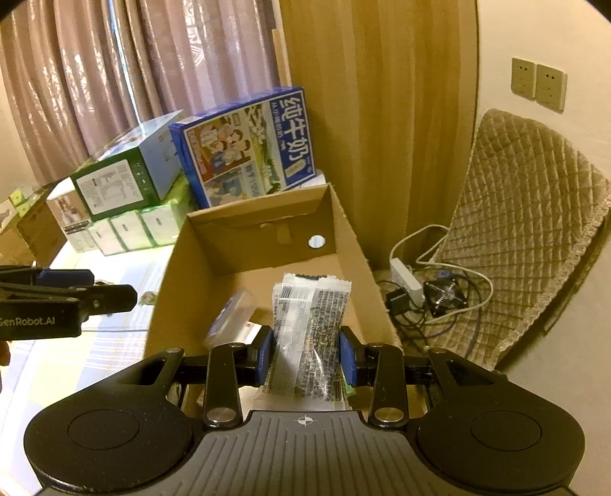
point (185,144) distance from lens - 44.3 centimetres.
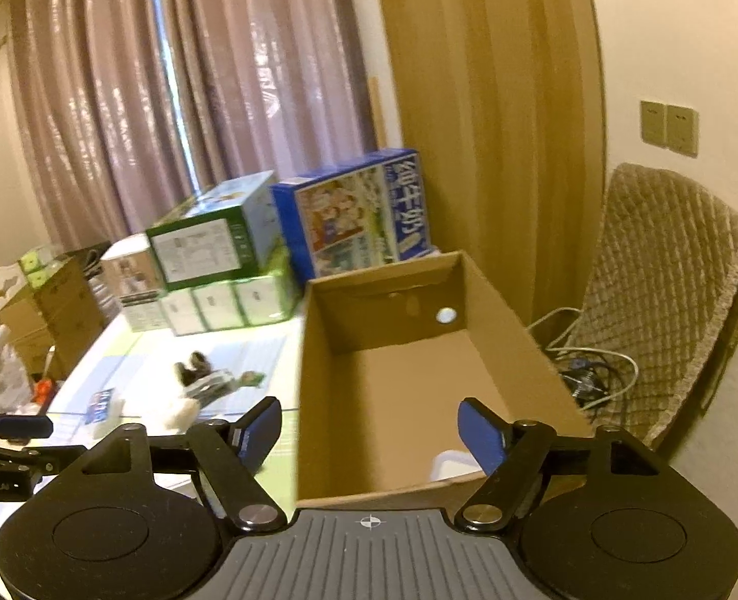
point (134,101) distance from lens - 130.5 centimetres.
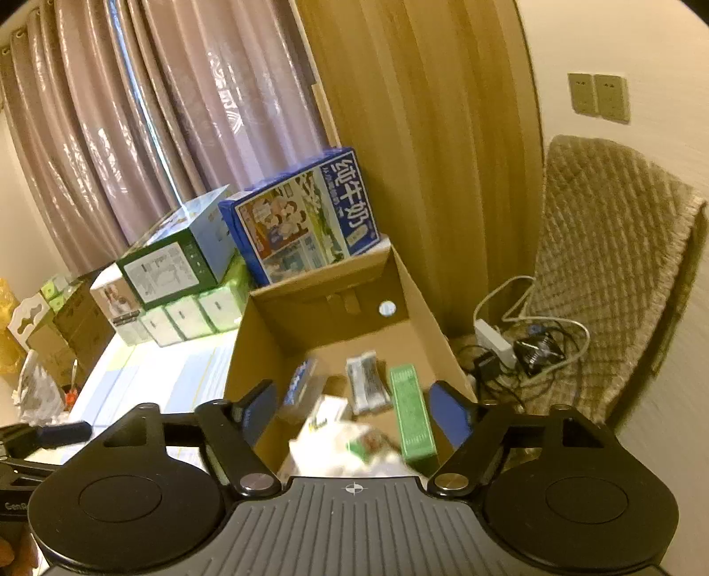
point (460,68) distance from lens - 56.9 centimetres.
